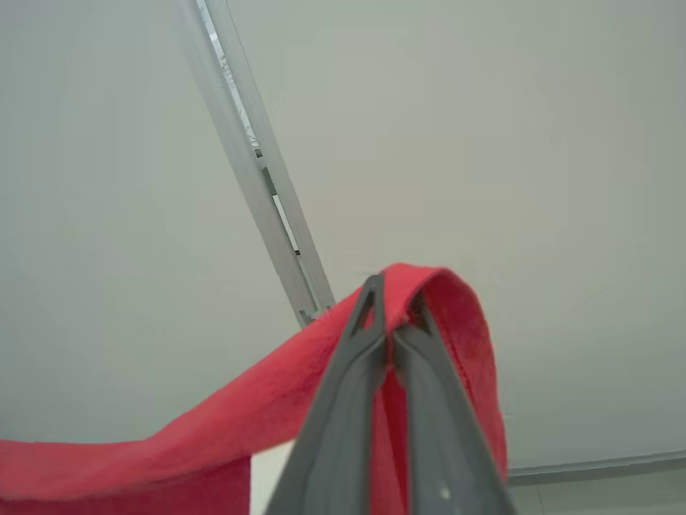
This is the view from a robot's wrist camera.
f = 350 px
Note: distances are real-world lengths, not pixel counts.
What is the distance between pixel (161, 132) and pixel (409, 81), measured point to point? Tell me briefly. About 0.40 m apart.
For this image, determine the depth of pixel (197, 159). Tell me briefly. Depth: 0.58 m.
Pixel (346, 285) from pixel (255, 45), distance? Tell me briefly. 0.38 m
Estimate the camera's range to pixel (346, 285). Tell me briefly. The camera is 0.59 m from pixel (346, 285).
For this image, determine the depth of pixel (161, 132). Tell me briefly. Pixel (161, 132) sits about 0.58 m away.
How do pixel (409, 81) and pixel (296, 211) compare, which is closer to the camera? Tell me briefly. Pixel (409, 81) sits closer.
